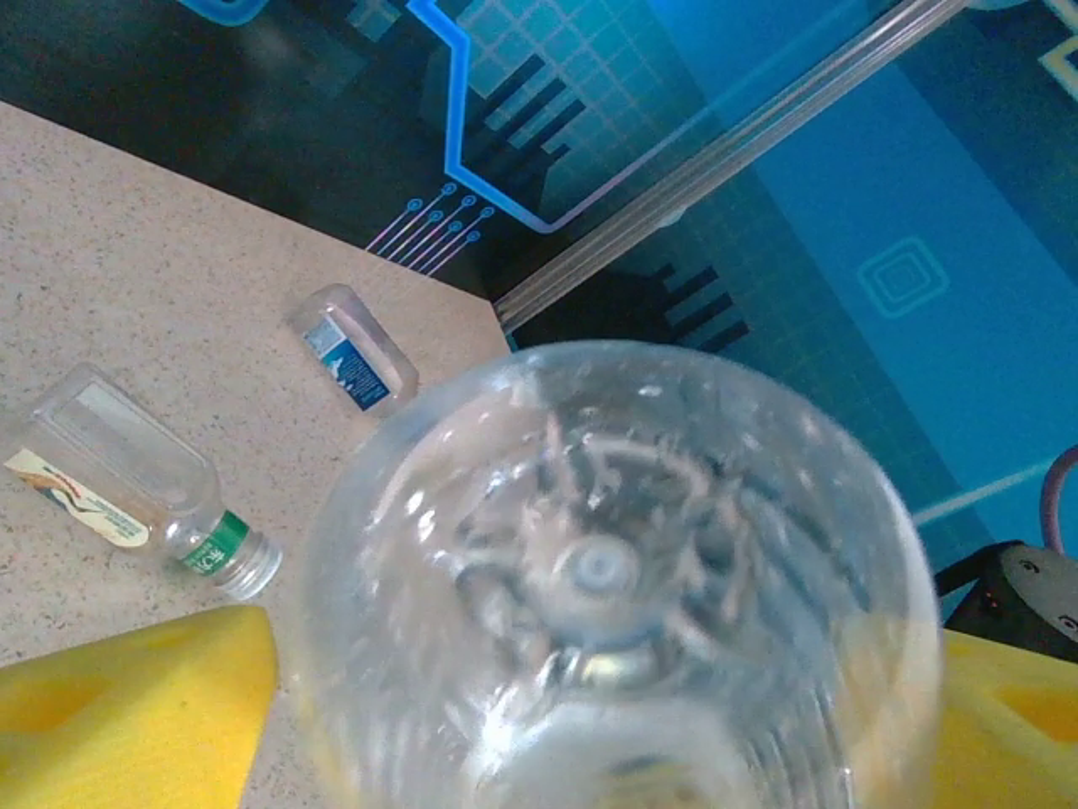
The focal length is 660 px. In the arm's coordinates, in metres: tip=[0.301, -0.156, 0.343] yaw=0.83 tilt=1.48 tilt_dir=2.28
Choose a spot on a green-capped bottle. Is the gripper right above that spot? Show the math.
Green-capped bottle: pixel (127, 489)
Going straight down, the gripper lands: below the picture
Offset right in the picture ≈ -0.022 m
Offset up in the picture ≈ 0.198 m
Picture right, in the arm's axes = (cos(yaw), sin(yaw)) = (cos(0.83), sin(0.83)) = (0.675, 0.738)
Picture up, in the arm's axes = (-sin(yaw), cos(yaw)) = (-0.738, 0.675)
Move = offset right * picture right + offset up * picture up = -0.022 * (0.675, 0.738) + 0.198 * (-0.738, 0.675) = (-0.161, 0.117) m
Goal = tip + move = (0.301, -0.156) + (-0.161, 0.117) = (0.140, -0.039) m
Distance to move = sqrt((-0.161)^2 + 0.117^2) = 0.199 m
Lined up (within 0.02 m)? 0.199 >= 0.02, so no
